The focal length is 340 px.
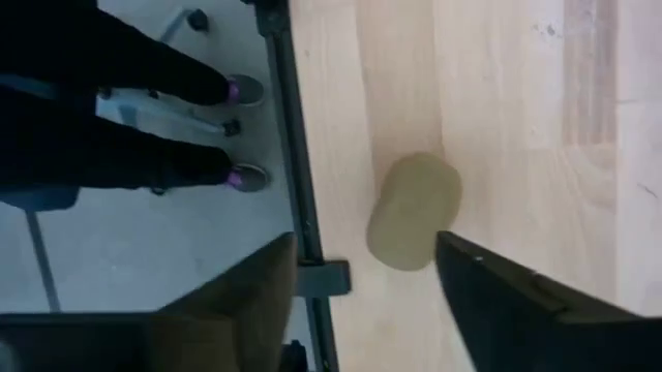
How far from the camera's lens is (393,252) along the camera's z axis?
0.191 m

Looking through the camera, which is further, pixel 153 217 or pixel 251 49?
pixel 153 217

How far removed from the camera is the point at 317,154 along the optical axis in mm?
240

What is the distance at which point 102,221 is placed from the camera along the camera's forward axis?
1.366 metres

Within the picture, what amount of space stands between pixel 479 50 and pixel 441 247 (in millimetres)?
150

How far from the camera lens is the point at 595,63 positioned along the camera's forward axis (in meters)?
0.181

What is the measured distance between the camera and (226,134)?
1.137 meters

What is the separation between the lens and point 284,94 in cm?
23.8

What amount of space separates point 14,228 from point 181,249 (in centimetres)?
94.5

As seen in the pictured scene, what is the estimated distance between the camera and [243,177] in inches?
43.13

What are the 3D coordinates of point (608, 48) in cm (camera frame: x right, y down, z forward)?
(14.9, -7.5, 17.8)

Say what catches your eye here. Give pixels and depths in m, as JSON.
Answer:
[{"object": "grey floor", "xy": [123, 248], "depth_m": 1.360}, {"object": "black frame rail", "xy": [301, 207], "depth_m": 0.252}]

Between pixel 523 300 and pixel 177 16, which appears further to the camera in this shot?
pixel 177 16

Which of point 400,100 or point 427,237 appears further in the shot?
point 400,100

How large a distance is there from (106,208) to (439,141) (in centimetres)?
150.9

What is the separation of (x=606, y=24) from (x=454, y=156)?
0.103 metres

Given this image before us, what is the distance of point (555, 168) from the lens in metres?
0.198

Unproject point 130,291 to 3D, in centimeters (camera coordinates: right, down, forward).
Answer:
(-85.6, 44.6, 140.1)
